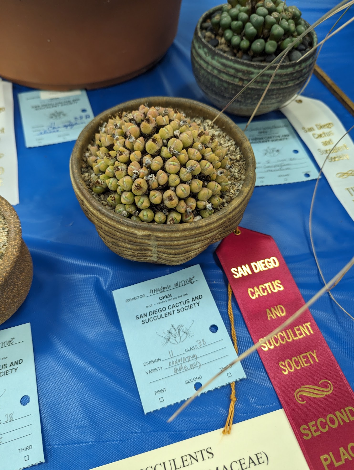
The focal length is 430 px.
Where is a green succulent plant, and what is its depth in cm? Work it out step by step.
Location: (158, 167)
Opposite edges: (89, 147), (228, 185)
Span in pixels = √((228 − 89)² + (185 − 147)²) = 144 px
Real span ≈ 12.5 cm
Depth = focal length × real span ÷ span in pixels = 430 × 12.5 ÷ 144 = 37.3 cm
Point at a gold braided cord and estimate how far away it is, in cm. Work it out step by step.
Location: (232, 384)
Opposite edges: (229, 433), (231, 286)
Span in pixels = √((231 − 229)² + (433 − 286)²) = 147 px
Real span ≈ 13.0 cm
Depth = focal length × real span ÷ span in pixels = 430 × 13.0 ÷ 147 = 38.0 cm
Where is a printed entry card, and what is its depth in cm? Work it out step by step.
Location: (175, 338)
Opposite edges: (159, 277), (190, 395)
Span in pixels = √((190 − 159)² + (395 − 277)²) = 122 px
Real span ≈ 11.7 cm
Depth = focal length × real span ÷ span in pixels = 430 × 11.7 ÷ 122 = 41.2 cm
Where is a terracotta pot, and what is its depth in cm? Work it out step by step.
Location: (161, 234)
Opposite edges: (90, 219), (255, 168)
Span in pixels = √((255 − 90)² + (219 − 168)²) = 173 px
Real span ≈ 15.0 cm
Depth = focal length × real span ÷ span in pixels = 430 × 15.0 ÷ 173 = 37.3 cm
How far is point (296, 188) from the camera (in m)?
0.52
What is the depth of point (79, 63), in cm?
52.4
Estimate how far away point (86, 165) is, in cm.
41.1
